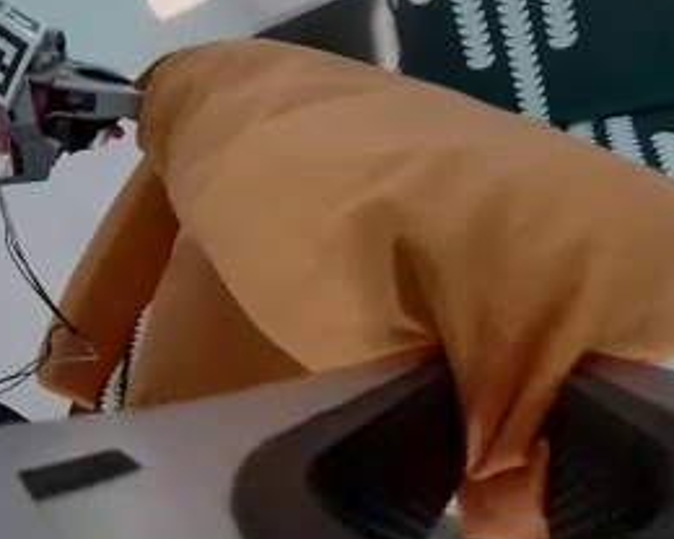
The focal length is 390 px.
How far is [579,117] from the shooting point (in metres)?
0.51

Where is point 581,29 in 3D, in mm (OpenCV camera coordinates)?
(327, -334, 406)

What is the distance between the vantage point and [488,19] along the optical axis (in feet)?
1.52

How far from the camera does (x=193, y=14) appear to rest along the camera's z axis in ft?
2.38

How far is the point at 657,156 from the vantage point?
1.336ft

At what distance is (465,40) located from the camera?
0.50 m

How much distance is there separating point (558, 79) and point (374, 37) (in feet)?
1.01

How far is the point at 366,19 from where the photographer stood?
22.03 inches

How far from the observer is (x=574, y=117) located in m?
0.51

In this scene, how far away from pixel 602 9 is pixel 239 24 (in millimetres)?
669

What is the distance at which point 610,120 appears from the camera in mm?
487

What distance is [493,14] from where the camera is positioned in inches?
17.85

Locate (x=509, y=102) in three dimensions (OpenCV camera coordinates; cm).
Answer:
(26.1, -26.1, 54.3)

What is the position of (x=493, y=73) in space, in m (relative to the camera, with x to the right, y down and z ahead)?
(0.225, -0.297, 0.519)
